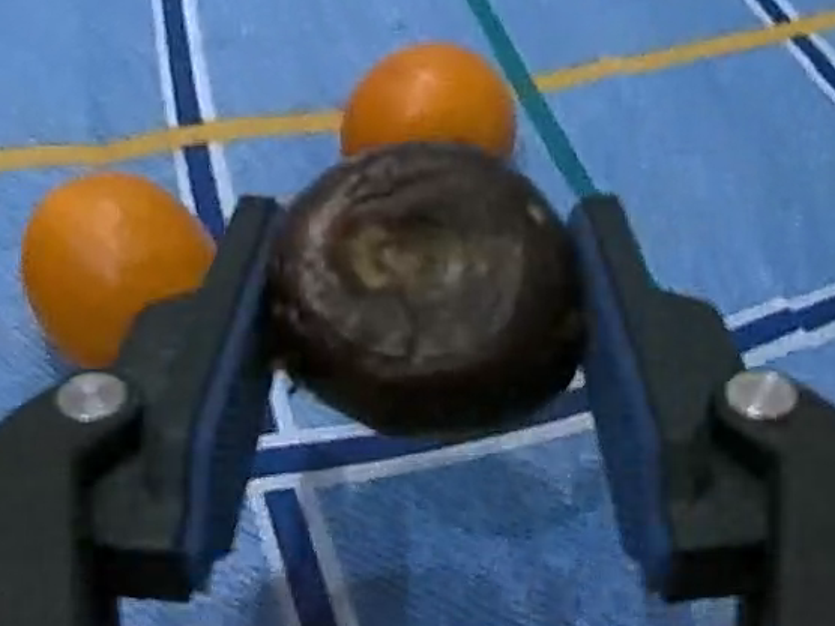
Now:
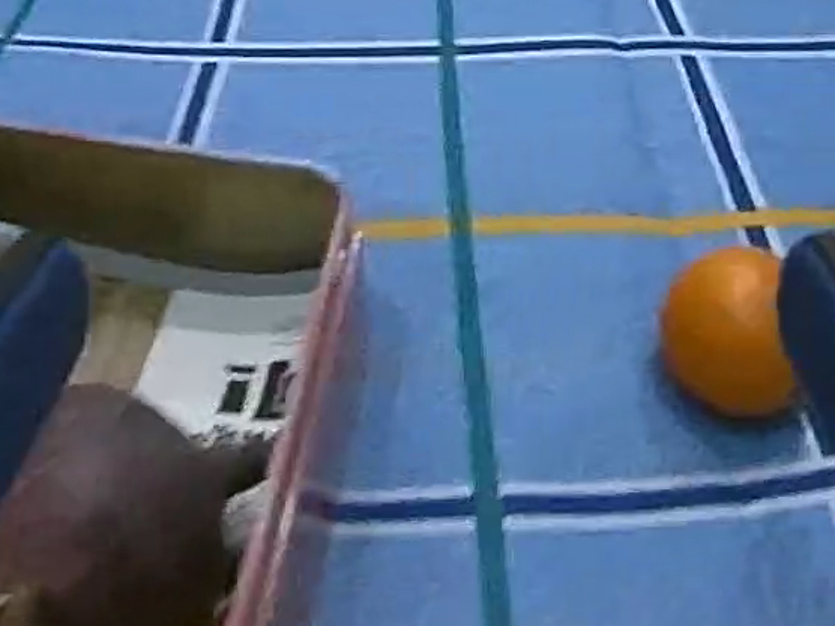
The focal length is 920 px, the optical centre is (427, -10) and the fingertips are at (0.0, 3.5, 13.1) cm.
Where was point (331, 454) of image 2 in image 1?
out of view
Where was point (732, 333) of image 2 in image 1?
[80, 278]
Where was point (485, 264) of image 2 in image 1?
out of view
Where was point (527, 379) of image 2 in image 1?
out of view
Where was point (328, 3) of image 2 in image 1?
out of view
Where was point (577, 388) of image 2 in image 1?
out of view
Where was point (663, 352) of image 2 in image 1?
[31, 305]
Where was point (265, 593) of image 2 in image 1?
out of view
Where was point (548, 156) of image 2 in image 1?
out of view
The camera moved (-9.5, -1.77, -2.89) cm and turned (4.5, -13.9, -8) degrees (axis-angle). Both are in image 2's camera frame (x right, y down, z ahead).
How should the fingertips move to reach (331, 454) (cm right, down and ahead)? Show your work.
Same point in image 1: out of view, so can't triangulate
Depth ~ 16.5 cm
Right of the camera ~ -1.9 cm
Down from the camera ~ 9.2 cm
From the fingertips = (right, down, depth) - fingertips = (-1.9, 9.2, 16.5) - (0.0, 3.5, 13.1) = (-1.9, 5.7, 3.4) cm
Between the fingers? no
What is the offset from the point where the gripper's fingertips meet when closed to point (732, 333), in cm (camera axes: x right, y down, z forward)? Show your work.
Same point in image 1: (80, 278)
Lens distortion: too large to triangulate
Depth ~ 17.7 cm
Right of the camera ~ 6.4 cm
Down from the camera ~ 7.2 cm
From the fingertips = (right, down, depth) - fingertips = (6.4, 7.2, 17.7) - (0.0, 3.5, 13.1) = (6.4, 3.7, 4.6) cm
Between the fingers? no
